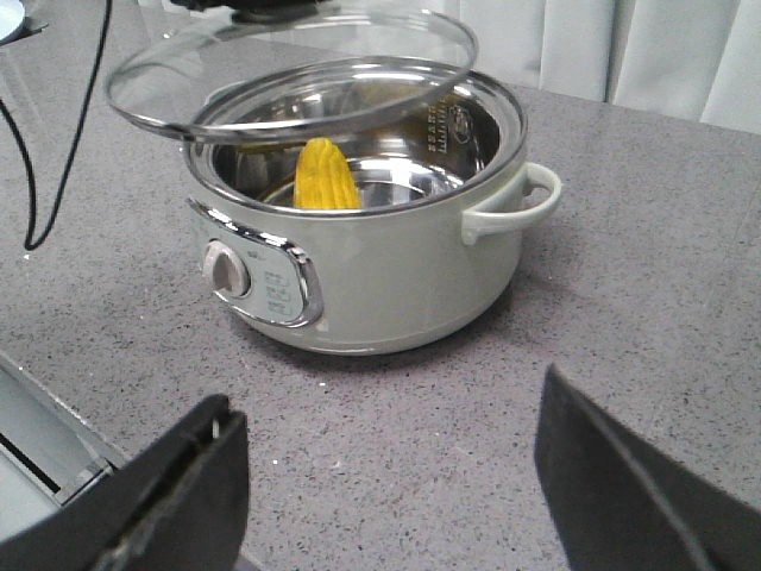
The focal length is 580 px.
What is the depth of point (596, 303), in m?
0.450
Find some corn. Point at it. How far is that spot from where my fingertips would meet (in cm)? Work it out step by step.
Where the fingertips would meet: at (391, 432), depth ≈ 11.7 cm
Corn: at (324, 184), depth ≈ 43.5 cm
Ahead = object depth - fingertip depth = 43.5 - 11.7 = 31.8 cm
Right of the fingertips ≈ -4.2 cm
Down from the fingertips ≈ -9.6 cm
Straight-line distance = √(ahead² + right² + down²) = √(31.8² + (-4.2)² + (-9.6)²) = 33.5 cm
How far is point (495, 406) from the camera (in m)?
0.383
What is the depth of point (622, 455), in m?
0.084
